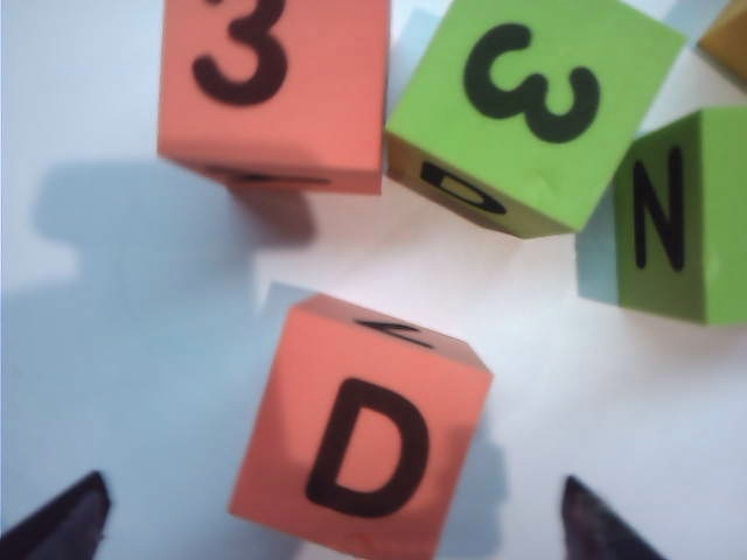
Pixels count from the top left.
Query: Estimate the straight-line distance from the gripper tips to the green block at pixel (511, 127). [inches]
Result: 3.3
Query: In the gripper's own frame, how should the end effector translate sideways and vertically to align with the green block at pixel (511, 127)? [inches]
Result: right by 1.5, up by 2.0
